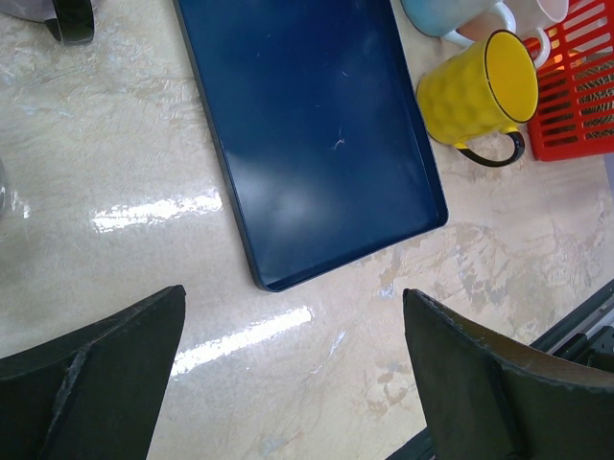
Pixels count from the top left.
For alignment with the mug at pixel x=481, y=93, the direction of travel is right.
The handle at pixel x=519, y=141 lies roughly 31 centimetres from the fingertips.
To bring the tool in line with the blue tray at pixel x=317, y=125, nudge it right.
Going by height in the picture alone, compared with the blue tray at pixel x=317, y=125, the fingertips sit lower.
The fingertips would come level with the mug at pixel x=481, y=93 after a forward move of 23 centimetres.
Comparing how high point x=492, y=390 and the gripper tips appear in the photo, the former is lower.
